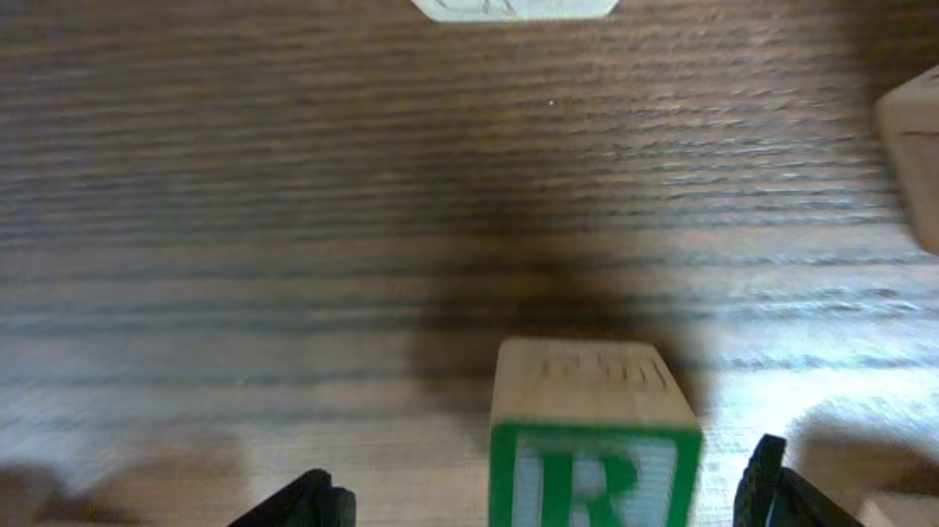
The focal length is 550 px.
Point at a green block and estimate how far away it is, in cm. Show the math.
Position in the image: (591, 483)
Edges: (490, 500), (690, 506)
Apparent size = sqrt((690 - 490)^2 + (506 - 500)^2) = 200 px
Physical size: about 3.0 cm
Distance from the camera = focal length * physical size / apparent size = 550 * 3.0 / 200 = 8.2 cm
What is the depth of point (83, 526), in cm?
12.1
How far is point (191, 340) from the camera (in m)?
0.107
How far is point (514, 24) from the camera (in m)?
0.088
